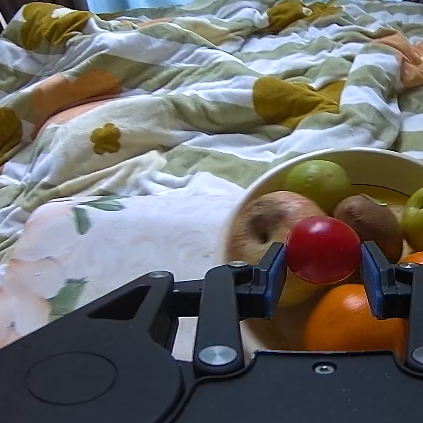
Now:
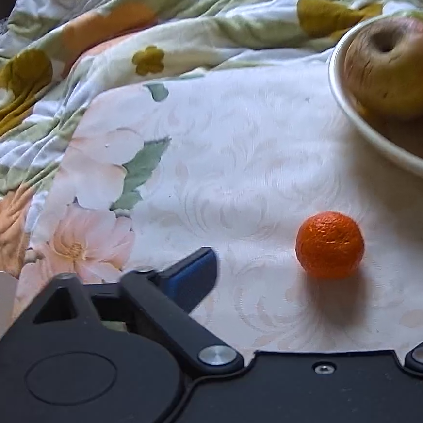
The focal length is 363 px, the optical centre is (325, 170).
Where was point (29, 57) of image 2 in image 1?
[1, 116]
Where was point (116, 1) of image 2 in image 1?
[82, 66]
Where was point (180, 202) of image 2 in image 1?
hidden
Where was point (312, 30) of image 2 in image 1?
[267, 115]
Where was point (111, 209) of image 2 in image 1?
hidden
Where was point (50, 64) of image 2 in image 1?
[20, 124]
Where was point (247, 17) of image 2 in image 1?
[203, 97]
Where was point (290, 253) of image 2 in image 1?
hidden
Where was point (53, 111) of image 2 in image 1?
[20, 175]
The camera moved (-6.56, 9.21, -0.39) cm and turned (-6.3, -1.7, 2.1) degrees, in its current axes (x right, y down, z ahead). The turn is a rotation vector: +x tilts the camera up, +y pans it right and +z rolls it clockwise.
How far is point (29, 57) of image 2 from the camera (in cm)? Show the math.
Same point in image 1: (1, 116)
Lens distortion: too large to triangulate
Depth ≈ 58.5 cm
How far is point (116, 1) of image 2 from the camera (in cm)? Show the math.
Same point in image 1: (82, 66)
Lens distortion: too large to triangulate
Depth ≈ 63.3 cm
